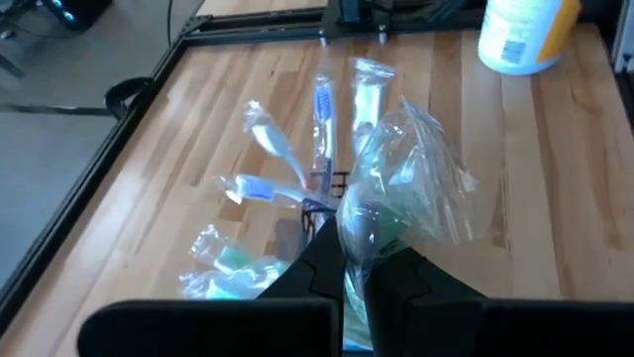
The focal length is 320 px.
- depth from camera for pixel 95,39
Report lengths in centimeters. Digits only.
= 277.4
- depth from camera for pixel 72,119
Report lengths in centimeters. Digits only.
= 220.6
- depth from camera for pixel 147,88
Report lengths in centimeters. Digits only.
= 60.4
- depth from camera for pixel 177,234
Report lengths in centimeters. Digits only.
= 43.5
- depth from camera for pixel 361,17
Report lengths in centimeters. Digits only.
= 55.7
